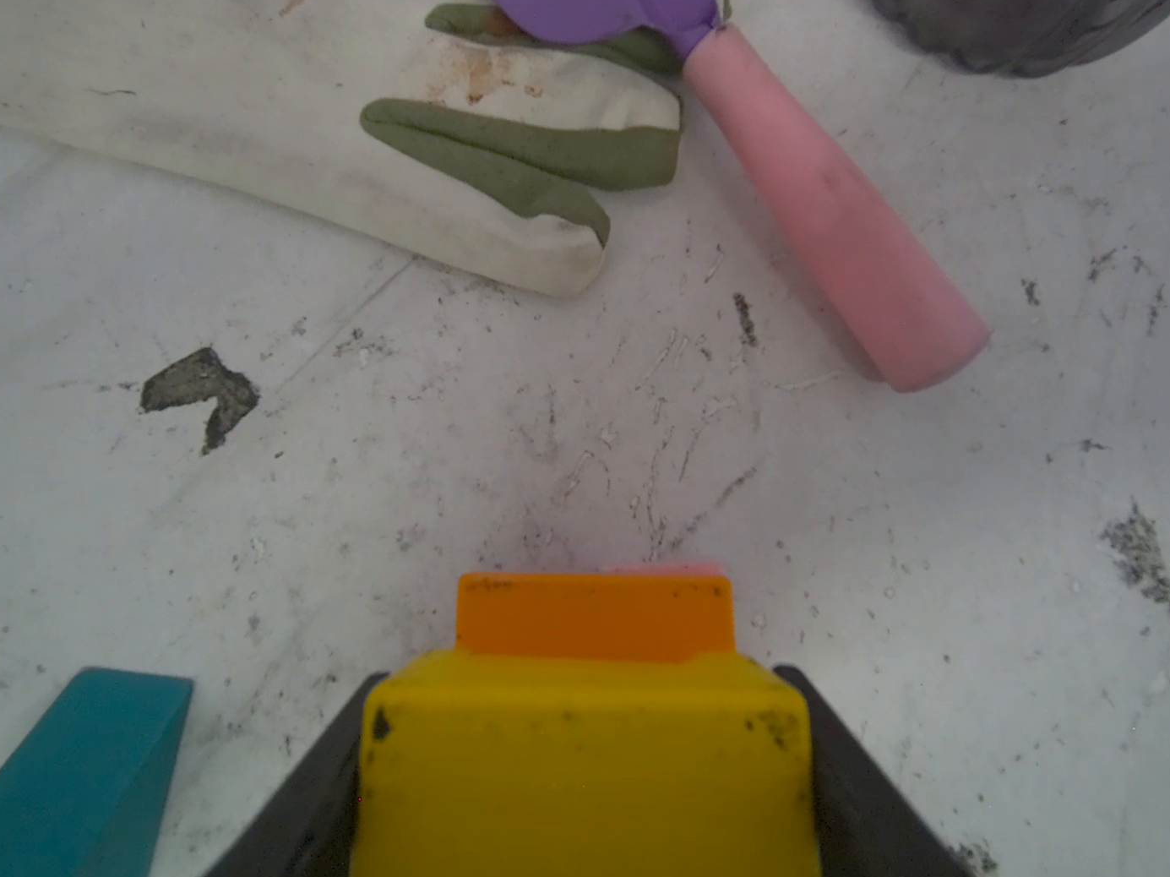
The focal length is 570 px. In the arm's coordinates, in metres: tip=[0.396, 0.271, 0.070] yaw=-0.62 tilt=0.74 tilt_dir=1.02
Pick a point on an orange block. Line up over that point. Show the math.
Orange block: pixel (664, 619)
Going straight down, the gripper lands at: (572, 697)
Offset right in the image: about 0.017 m
Offset up in the image: about 0.010 m
Image right, in the arm's axes = (cos(yaw), sin(yaw)) = (cos(-0.62), sin(-0.62)) = (0.814, -0.581)
Image up, in the arm's axes = (-sin(yaw), cos(yaw)) = (0.581, 0.814)
Move = offset right * image right + offset up * image up = 0.017 * (0.814, -0.581) + 0.010 * (0.581, 0.814) = (0.020, -0.002) m
Goal = tip + move = (0.396, 0.271) + (0.020, -0.002) = (0.416, 0.269) m
Length of the move = sqrt(0.020^2 + (-0.002)^2) = 0.02010 m
Lined up before moving (within 0.02 m)? 0.02010 >= 0.02, so no
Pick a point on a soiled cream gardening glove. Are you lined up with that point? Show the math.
Soiled cream gardening glove: pixel (258, 39)
Going straight down, the gripper lands at: (572, 697)
Offset right in the image: about -0.098 m
Offset up in the image: about 0.163 m
Image right, in the arm's axes = (cos(yaw), sin(yaw)) = (cos(-0.62), sin(-0.62)) = (0.814, -0.581)
Image up, in the arm's axes = (-sin(yaw), cos(yaw)) = (0.581, 0.814)
Move = offset right * image right + offset up * image up = -0.098 * (0.814, -0.581) + 0.163 * (0.581, 0.814) = (0.015, 0.190) m
Goal = tip + move = (0.396, 0.271) + (0.015, 0.190) = (0.411, 0.461) m
Length of the move = sqrt(0.015^2 + 0.190^2) = 0.191 m
Lined up (within 0.02 m)? 0.191 >= 0.02, so no
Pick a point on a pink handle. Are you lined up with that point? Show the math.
Pink handle: pixel (917, 328)
Going straight down, the gripper lands at: (572, 697)
Offset right in the image: about 0.083 m
Offset up in the image: about 0.070 m
Image right, in the arm's axes = (cos(yaw), sin(yaw)) = (cos(-0.62), sin(-0.62)) = (0.814, -0.581)
Image up, in the arm's axes = (-sin(yaw), cos(yaw)) = (0.581, 0.814)
Move = offset right * image right + offset up * image up = 0.083 * (0.814, -0.581) + 0.070 * (0.581, 0.814) = (0.108, 0.009) m
Goal = tip + move = (0.396, 0.271) + (0.108, 0.009) = (0.504, 0.280) m
Length of the move = sqrt(0.108^2 + 0.009^2) = 0.108 m
Lined up (within 0.02 m)? 0.108 >= 0.02, so no
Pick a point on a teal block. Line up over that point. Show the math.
Teal block: pixel (56, 830)
Going straight down, the gripper lands at: (572, 697)
Offset right in the image: about -0.107 m
Offset up in the image: about -0.030 m
Image right, in the arm's axes = (cos(yaw), sin(yaw)) = (cos(-0.62), sin(-0.62)) = (0.814, -0.581)
Image up, in the arm's axes = (-sin(yaw), cos(yaw)) = (0.581, 0.814)
Move = offset right * image right + offset up * image up = -0.107 * (0.814, -0.581) + (-0.030) * (0.581, 0.814) = (-0.105, 0.038) m
Goal = tip + move = (0.396, 0.271) + (-0.105, 0.038) = (0.291, 0.309) m
Length of the move = sqrt((-0.105)^2 + 0.038^2) = 0.112 m
Lined up before moving (within 0.02 m)? 0.112 >= 0.02, so no
